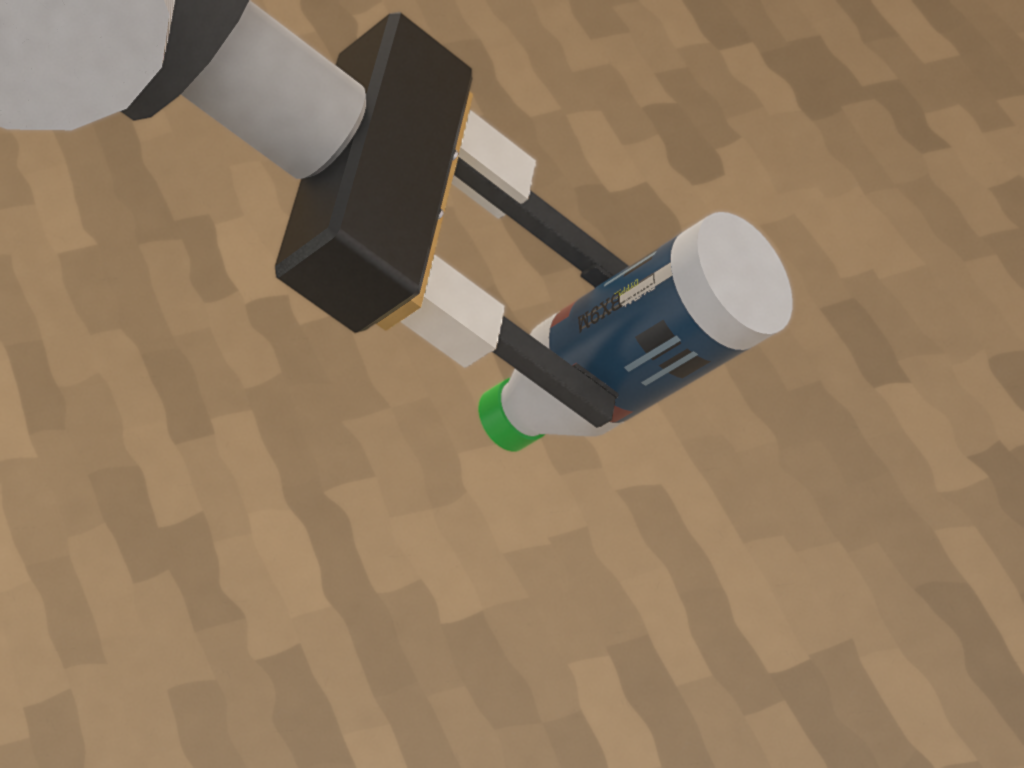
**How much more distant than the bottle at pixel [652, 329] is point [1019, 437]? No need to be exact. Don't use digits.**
one hundred sixty-four centimetres

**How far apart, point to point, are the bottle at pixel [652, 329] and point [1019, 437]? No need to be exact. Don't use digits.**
one hundred seventy-one centimetres

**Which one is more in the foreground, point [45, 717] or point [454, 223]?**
point [45, 717]

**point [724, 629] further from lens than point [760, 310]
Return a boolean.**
true

